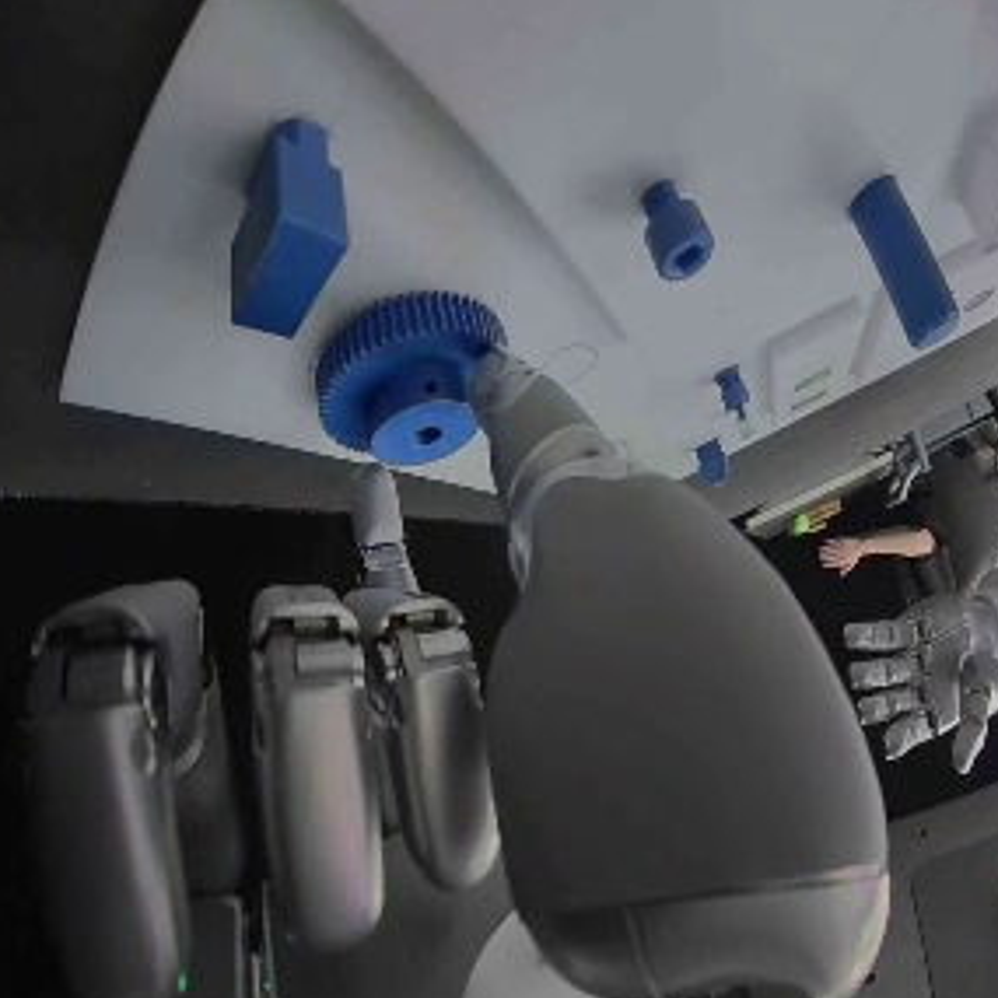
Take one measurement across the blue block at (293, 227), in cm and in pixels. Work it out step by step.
Actual span ≈ 3.1 cm
Edge pixels: (267, 334), (319, 127)
Apparent span = √((319 - 267)² + (334 - 127)²) = 213 px
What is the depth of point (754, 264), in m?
0.119
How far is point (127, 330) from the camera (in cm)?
8.8
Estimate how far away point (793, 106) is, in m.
0.070
